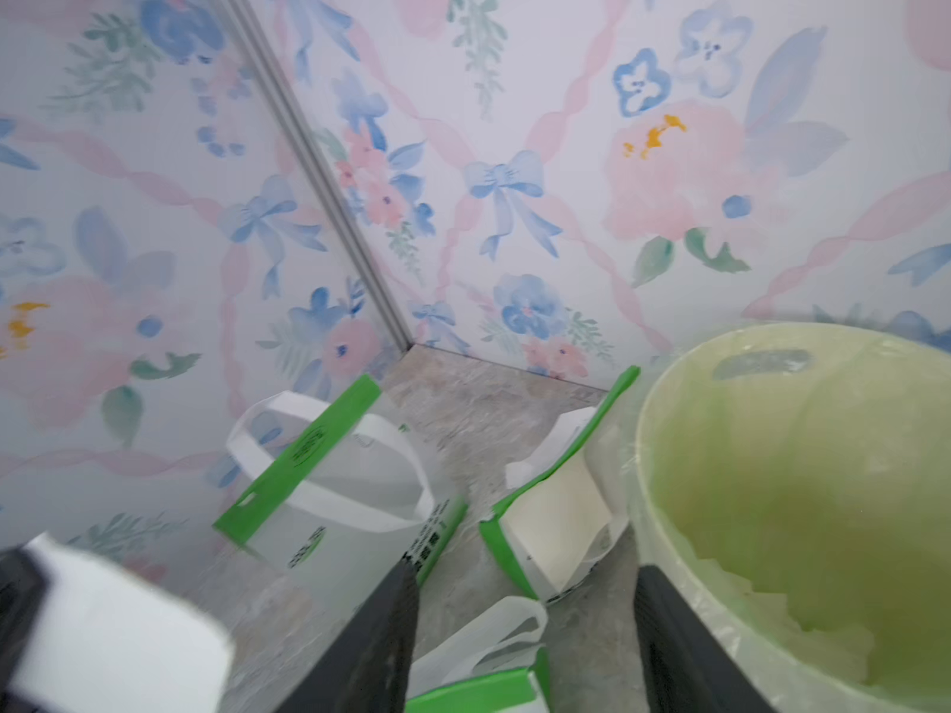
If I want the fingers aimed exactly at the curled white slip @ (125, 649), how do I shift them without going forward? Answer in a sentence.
You point straight at the curled white slip @ (125, 649) after moving 0.138 meters left and 0.054 meters down.
